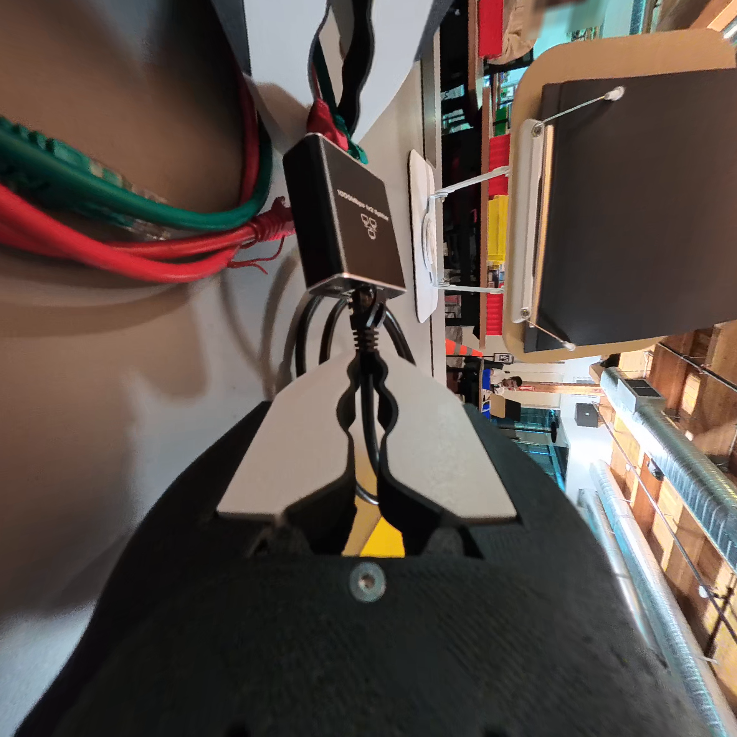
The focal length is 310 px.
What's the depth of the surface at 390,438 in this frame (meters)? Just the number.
0.083
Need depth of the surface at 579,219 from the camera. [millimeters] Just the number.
359
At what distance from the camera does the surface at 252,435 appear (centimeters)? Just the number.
8.3
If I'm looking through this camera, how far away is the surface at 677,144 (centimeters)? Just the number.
34.4
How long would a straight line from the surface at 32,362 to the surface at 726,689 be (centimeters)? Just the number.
644.4
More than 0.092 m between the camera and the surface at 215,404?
Yes
